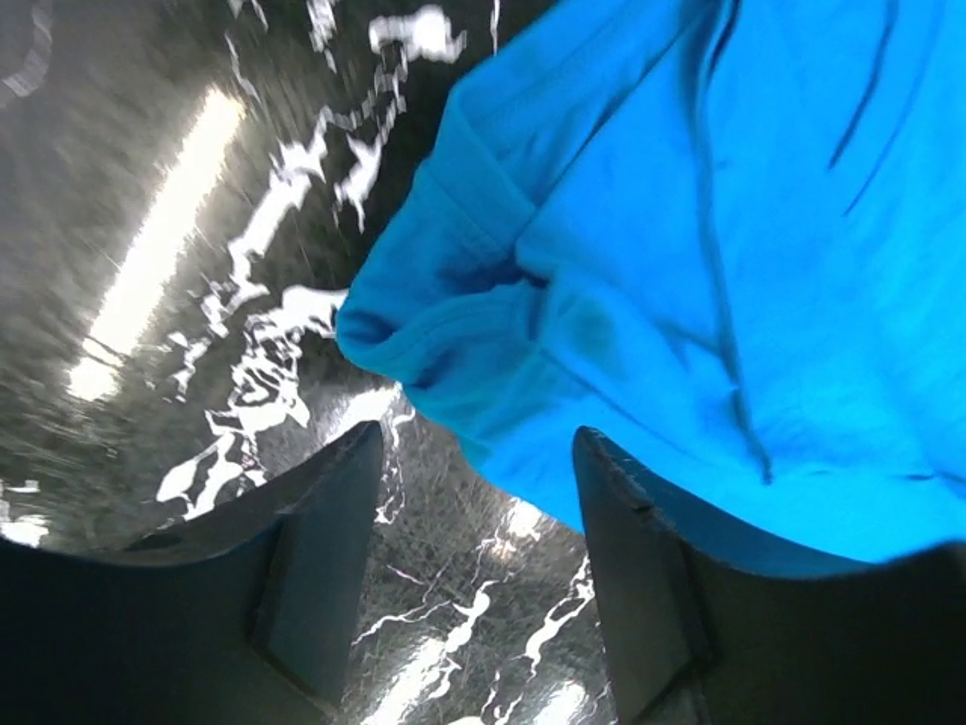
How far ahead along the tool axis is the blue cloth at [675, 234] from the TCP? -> 65mm
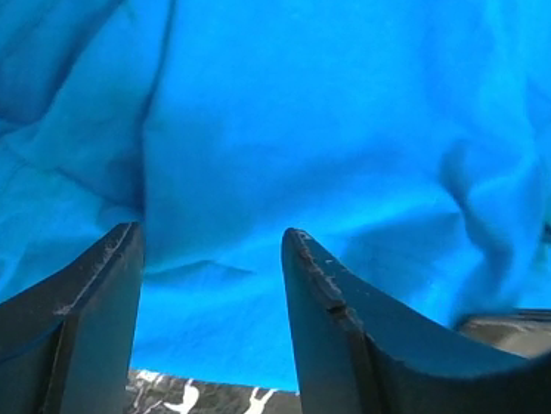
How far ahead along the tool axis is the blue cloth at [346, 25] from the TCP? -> 80mm
